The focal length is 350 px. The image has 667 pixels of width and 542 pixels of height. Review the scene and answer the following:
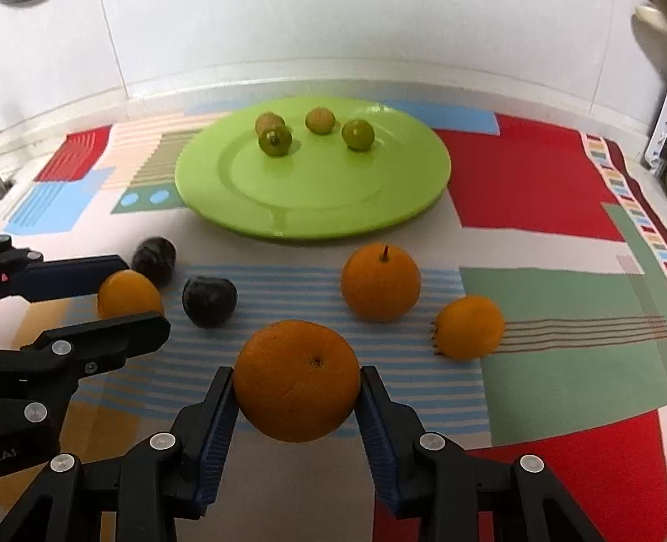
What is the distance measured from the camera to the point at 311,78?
1.063 feet

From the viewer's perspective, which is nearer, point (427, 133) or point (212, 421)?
point (212, 421)

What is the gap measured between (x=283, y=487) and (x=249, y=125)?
29.6cm

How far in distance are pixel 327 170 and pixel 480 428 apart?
210 mm

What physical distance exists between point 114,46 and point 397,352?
42.4 cm

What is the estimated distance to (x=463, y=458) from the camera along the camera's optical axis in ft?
0.230

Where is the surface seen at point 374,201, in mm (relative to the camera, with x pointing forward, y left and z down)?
(227, -27, -46)

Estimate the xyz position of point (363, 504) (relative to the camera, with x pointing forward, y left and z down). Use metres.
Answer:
(0.119, -0.015, 0.095)

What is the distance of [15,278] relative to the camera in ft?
0.320

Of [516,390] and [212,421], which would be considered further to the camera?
[516,390]

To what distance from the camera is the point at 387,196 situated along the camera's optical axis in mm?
230

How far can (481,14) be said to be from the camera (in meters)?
0.267

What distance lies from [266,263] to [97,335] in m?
0.119

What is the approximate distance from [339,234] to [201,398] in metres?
0.115

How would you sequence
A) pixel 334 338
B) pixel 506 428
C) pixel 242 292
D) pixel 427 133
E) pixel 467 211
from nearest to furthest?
1. pixel 334 338
2. pixel 506 428
3. pixel 242 292
4. pixel 467 211
5. pixel 427 133

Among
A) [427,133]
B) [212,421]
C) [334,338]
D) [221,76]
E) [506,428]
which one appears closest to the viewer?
[212,421]

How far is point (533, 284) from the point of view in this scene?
198 millimetres

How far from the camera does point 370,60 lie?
32.0 cm

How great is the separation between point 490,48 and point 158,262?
38.1 cm

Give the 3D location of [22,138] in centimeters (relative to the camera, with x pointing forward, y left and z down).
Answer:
(33.1, 45.1, -20.5)

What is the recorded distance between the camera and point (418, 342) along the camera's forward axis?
0.171 meters

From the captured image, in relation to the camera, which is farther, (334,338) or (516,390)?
(516,390)

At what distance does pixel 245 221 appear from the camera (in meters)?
0.207
